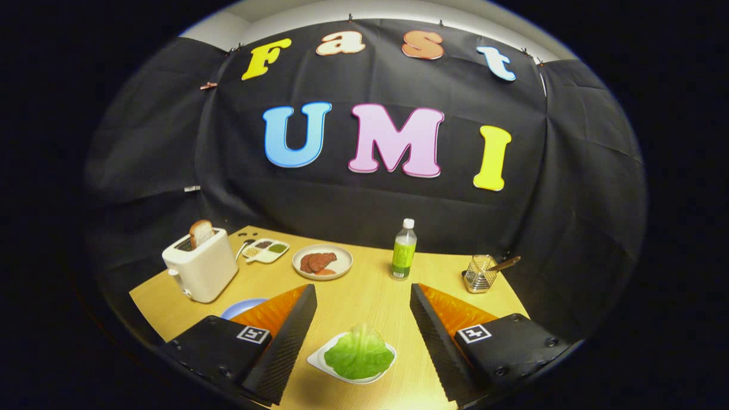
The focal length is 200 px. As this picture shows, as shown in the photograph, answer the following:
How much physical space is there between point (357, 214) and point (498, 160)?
0.639 meters

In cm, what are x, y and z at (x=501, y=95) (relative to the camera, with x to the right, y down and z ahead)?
(56.2, -52.8, 53.1)

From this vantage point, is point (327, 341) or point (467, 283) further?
point (467, 283)

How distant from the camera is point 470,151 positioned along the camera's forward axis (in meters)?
0.644

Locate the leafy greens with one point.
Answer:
(359, 355)

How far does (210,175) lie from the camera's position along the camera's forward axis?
2.897 feet

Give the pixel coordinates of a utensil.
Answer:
[480,273]

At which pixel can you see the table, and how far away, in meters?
[363, 297], 0.476 meters

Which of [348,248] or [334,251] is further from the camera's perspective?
[348,248]

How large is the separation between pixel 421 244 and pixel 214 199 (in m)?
1.165

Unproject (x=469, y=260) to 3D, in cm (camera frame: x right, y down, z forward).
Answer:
(40.6, 24.3, 65.3)

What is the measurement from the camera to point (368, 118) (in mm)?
677

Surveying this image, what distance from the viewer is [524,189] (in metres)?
0.638

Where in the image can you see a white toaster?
(201, 267)

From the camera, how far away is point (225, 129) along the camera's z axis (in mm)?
815

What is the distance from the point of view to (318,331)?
34.3cm

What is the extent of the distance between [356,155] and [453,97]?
47.8 centimetres

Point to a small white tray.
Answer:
(318, 359)

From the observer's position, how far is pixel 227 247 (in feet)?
1.542

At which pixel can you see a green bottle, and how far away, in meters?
(404, 249), 0.521 meters

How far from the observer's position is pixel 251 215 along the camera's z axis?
36.58 inches

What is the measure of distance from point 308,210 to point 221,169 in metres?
0.637

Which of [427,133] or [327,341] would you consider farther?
[427,133]
